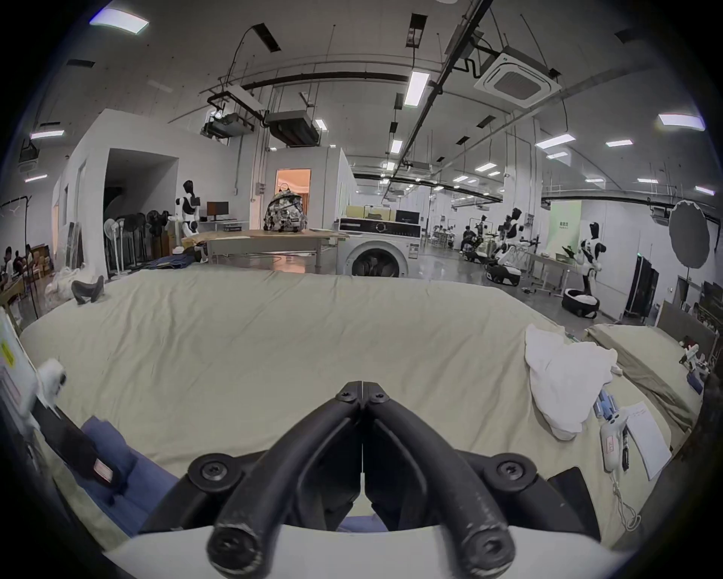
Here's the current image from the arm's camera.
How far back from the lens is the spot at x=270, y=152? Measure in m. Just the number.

5.49

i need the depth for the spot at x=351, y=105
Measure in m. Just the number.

5.43

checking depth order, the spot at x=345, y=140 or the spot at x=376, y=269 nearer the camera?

spot at x=376, y=269

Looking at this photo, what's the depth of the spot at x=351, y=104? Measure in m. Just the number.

5.35

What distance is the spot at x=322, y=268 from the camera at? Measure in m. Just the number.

1.57

